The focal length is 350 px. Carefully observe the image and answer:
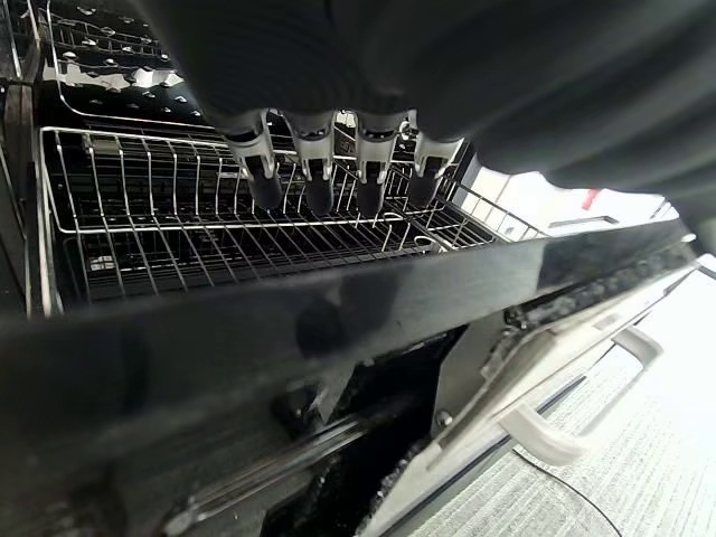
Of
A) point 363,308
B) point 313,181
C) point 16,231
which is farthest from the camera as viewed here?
point 16,231

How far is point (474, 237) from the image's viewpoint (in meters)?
0.553

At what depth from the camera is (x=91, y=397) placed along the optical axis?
41 millimetres

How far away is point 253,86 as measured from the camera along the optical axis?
0.232ft

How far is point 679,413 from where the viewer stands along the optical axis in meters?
1.032

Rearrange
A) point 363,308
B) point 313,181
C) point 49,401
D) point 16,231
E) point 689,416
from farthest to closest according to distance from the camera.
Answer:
point 689,416 > point 16,231 > point 313,181 > point 363,308 > point 49,401

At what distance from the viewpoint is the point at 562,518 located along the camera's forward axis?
672 millimetres

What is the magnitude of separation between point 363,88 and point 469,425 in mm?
90

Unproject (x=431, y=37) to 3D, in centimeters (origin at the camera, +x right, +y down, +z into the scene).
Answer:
(1.0, -3.7, 5.2)

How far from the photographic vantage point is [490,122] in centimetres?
6.2

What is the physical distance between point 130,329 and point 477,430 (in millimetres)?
91

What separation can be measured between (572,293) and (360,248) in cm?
40.1

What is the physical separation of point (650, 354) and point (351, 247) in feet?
1.068

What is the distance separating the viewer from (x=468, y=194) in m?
0.565

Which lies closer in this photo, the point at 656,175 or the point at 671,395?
the point at 656,175

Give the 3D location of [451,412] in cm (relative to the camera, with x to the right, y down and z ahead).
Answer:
(2.5, 3.6, 10.0)

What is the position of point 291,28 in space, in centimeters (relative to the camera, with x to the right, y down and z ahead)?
(-1.2, -4.3, 5.7)

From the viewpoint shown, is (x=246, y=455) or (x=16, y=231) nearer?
(x=246, y=455)

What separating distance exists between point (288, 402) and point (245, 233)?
36.3 centimetres

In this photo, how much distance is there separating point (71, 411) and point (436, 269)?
56mm

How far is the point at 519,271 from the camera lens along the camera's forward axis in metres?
0.073

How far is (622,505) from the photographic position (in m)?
0.730
